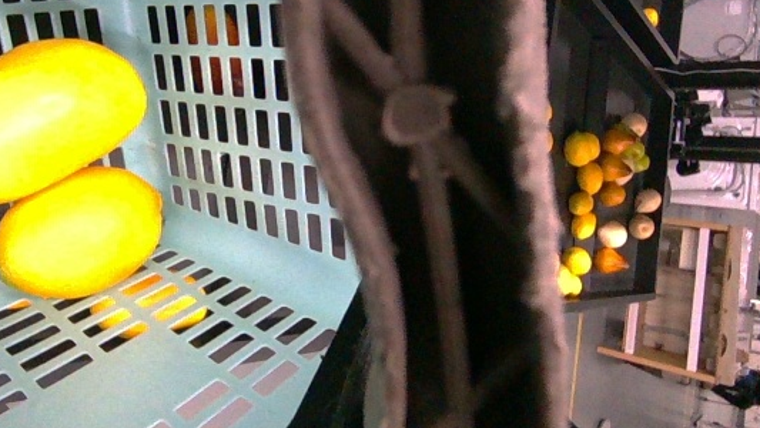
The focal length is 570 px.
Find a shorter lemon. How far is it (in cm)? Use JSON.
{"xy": [77, 234], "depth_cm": 27.8}
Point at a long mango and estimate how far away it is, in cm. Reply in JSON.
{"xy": [13, 113], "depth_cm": 23.8}
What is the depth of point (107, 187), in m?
0.292
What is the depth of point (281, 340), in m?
0.280
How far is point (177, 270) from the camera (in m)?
0.319
